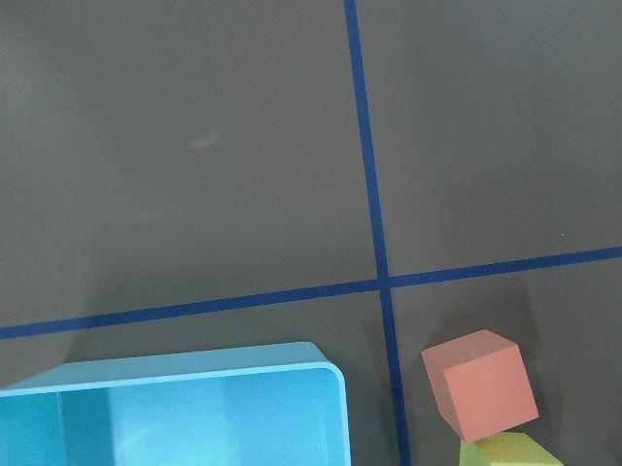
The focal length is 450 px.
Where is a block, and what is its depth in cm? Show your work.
Pixel: (476, 371)
Opposite edges: (464, 335), (496, 432)
Size in the image = √((496 - 464)² + (432 - 335)²) = 102 px
Real size ≈ 8.2 cm
Depth = focal length × real size / size in the image = 450 × 8.2 / 102 = 36.2 cm
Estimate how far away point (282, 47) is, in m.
0.40
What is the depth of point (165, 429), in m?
0.39
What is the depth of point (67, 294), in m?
0.39
